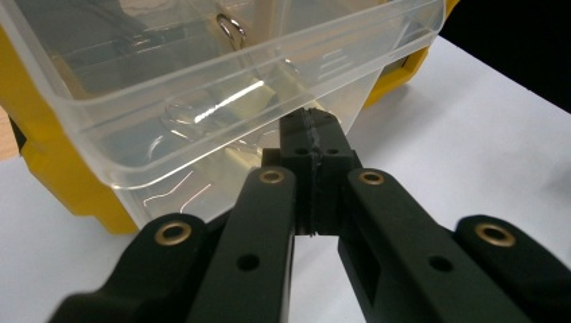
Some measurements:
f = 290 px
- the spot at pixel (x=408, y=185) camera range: 0.303 m.
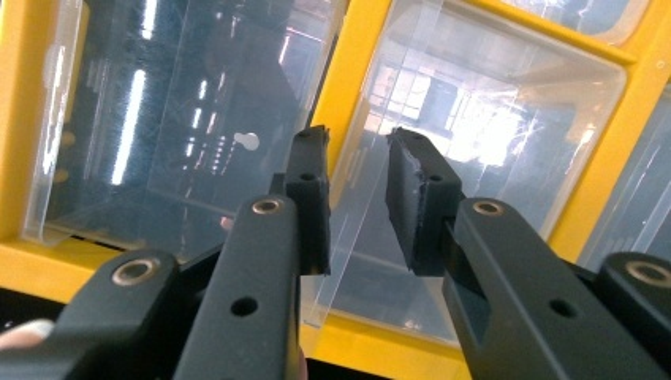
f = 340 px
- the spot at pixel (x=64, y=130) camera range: 0.109 m.
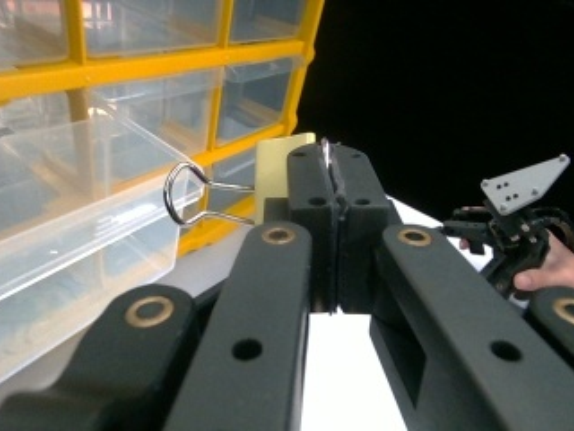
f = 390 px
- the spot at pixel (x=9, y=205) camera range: 0.231 m.
